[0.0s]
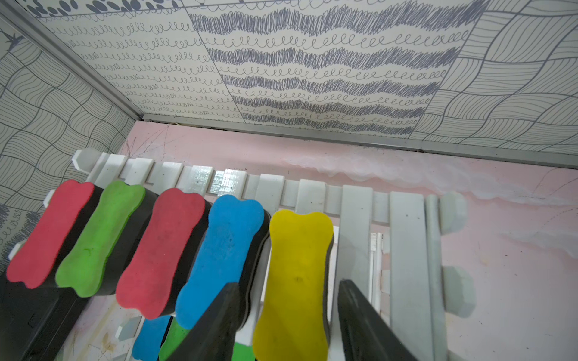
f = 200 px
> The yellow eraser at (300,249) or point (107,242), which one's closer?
yellow eraser at (300,249)
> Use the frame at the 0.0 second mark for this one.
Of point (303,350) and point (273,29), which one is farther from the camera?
point (273,29)
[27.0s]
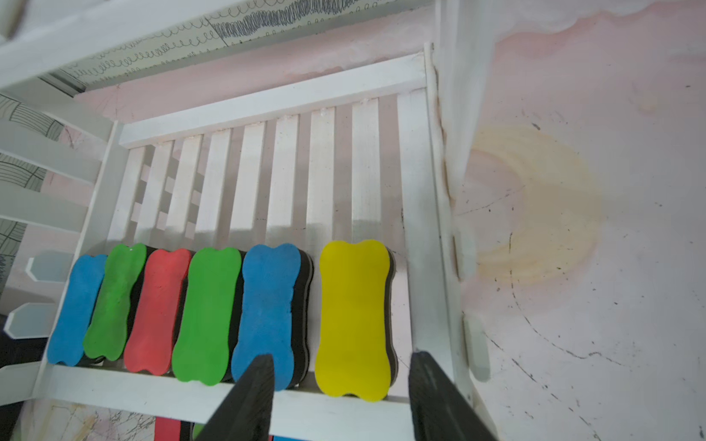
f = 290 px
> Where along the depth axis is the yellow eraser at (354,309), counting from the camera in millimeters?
148
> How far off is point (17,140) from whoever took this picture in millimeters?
186
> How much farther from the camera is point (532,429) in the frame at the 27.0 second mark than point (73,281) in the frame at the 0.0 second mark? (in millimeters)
113
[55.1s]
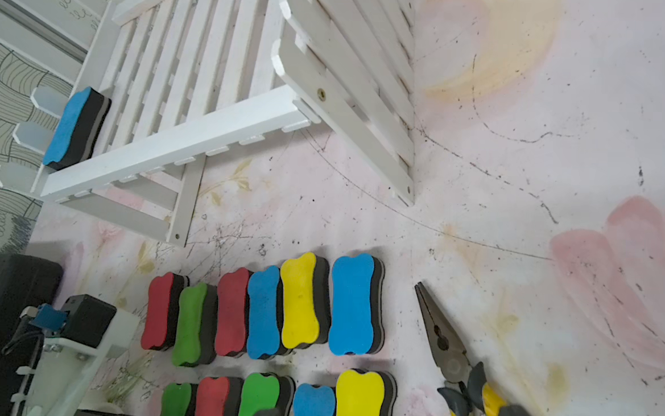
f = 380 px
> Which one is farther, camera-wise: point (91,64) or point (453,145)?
point (91,64)
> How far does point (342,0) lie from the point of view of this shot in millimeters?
252
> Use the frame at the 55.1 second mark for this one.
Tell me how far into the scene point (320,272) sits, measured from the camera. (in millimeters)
328
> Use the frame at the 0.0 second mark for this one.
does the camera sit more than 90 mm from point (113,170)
yes
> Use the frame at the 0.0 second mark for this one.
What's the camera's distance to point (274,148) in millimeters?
500
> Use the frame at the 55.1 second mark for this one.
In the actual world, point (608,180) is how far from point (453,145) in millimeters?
118
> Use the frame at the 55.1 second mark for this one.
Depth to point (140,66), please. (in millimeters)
372
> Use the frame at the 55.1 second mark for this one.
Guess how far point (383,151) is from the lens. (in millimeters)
268
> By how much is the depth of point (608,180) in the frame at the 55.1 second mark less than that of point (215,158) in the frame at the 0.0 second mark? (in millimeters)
286
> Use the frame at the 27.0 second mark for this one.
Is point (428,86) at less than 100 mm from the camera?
no
